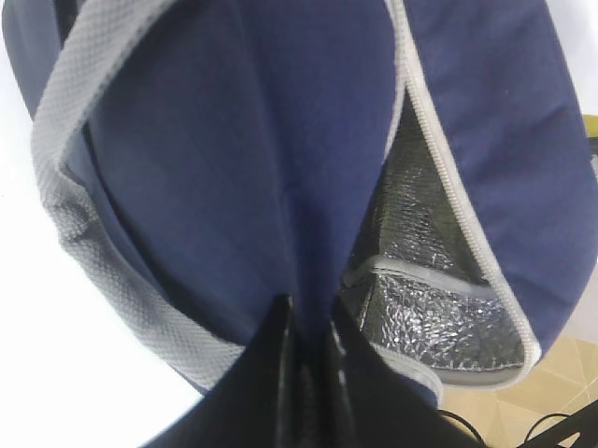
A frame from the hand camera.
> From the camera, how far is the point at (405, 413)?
6.9 cm.
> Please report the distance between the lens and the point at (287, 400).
7.2 cm.
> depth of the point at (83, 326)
29.2 cm.
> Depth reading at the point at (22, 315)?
27.8 cm.
